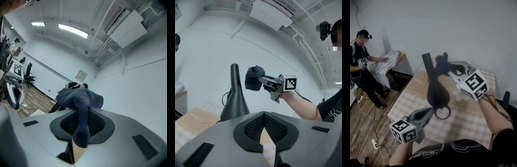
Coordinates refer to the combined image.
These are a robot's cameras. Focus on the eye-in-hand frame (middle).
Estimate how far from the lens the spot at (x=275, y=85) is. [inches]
Roughly 9.7 inches.
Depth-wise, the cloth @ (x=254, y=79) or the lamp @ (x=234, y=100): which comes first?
The lamp.
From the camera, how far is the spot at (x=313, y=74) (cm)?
Roughly 217.9 centimetres.
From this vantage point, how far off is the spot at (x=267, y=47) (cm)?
Roughly 121.3 centimetres.
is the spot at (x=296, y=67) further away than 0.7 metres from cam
Yes.
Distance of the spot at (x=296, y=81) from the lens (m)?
Roughly 0.205 metres.
